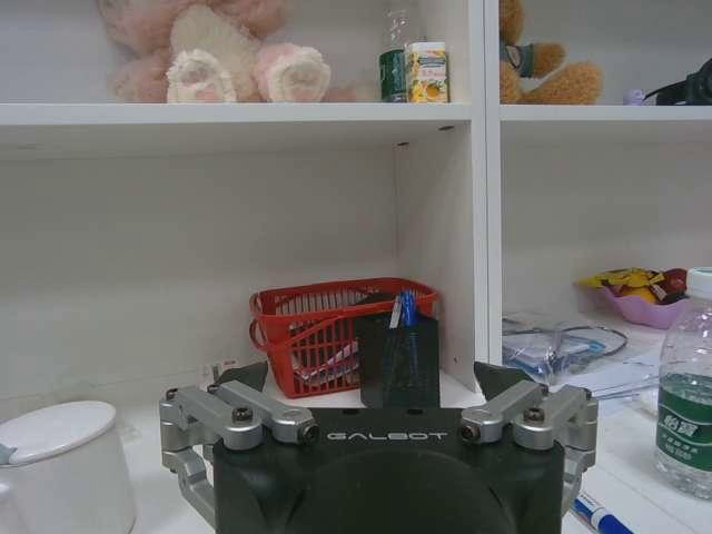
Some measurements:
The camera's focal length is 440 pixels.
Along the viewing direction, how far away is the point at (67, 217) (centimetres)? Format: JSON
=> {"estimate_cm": 59.7}
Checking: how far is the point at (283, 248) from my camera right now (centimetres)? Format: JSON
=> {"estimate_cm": 68.4}
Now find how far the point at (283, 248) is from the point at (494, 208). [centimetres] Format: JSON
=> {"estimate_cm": 32.6}
